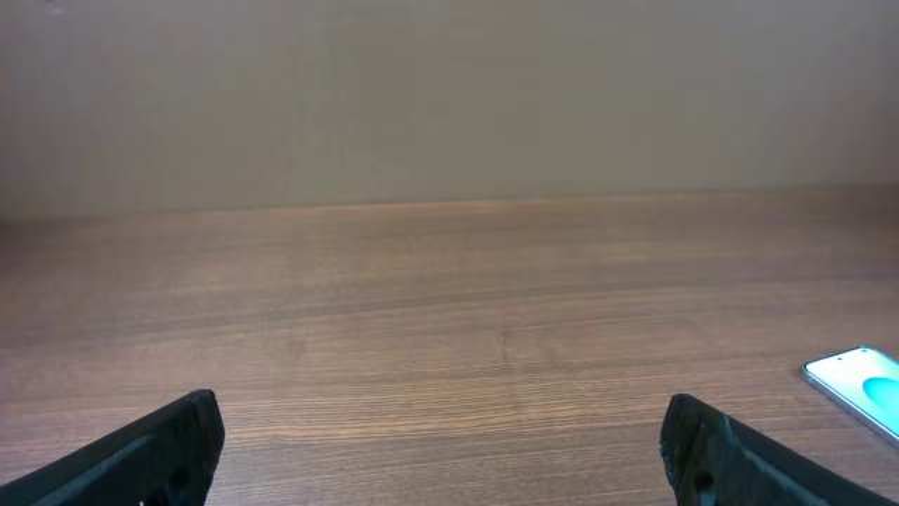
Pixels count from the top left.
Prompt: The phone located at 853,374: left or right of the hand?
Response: right

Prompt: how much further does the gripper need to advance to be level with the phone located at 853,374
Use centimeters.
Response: 18.6

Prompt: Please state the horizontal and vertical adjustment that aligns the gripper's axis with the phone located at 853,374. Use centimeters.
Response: right by 29.4, down by 15.0

